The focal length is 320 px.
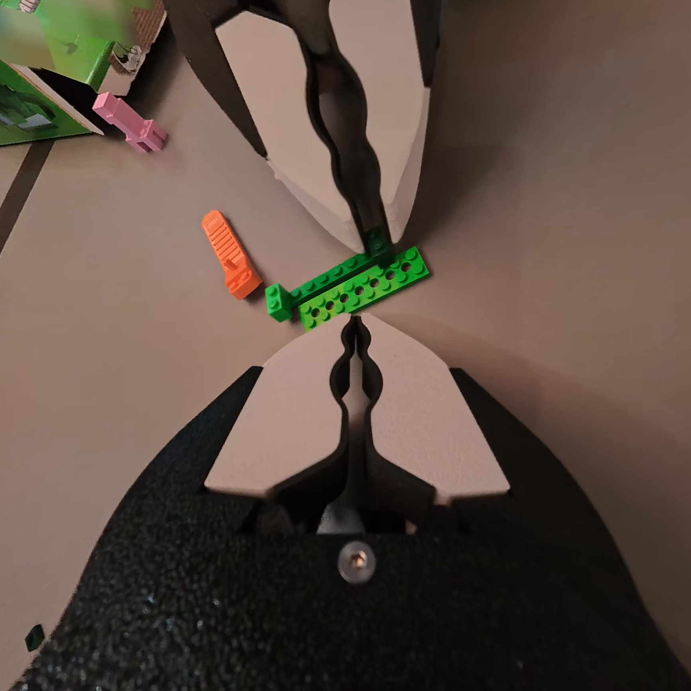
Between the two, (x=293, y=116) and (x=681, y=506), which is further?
(x=293, y=116)

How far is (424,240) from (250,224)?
108 mm

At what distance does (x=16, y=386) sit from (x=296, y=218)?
245 mm

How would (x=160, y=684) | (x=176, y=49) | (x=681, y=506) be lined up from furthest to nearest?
(x=176, y=49) > (x=681, y=506) > (x=160, y=684)

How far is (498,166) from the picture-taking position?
5.62 inches

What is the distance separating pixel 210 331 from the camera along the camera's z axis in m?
0.18

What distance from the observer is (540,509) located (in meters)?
0.06

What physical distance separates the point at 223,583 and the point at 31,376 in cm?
28.3

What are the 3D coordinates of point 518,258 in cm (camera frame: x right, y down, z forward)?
(7.2, -3.6, 13.0)

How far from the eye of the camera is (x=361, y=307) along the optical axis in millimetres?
149

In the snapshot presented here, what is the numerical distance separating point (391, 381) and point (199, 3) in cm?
14.0

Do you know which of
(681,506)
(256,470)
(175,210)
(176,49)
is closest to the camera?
(256,470)

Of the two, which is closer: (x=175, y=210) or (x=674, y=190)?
(x=674, y=190)

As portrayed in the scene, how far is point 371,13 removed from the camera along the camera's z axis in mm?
102

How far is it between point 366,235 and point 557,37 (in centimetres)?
13.2

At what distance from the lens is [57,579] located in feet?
0.59

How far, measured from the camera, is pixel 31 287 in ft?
0.89

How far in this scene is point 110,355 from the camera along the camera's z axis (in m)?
0.21

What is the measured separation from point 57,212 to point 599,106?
396 millimetres

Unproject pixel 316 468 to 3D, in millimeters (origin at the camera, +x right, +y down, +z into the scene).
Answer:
(-6, 26, 68)

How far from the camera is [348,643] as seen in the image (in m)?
0.04

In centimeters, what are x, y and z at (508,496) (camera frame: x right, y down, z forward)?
(3.2, 2.9, 6.3)

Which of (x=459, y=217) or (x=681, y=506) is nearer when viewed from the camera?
(x=681, y=506)
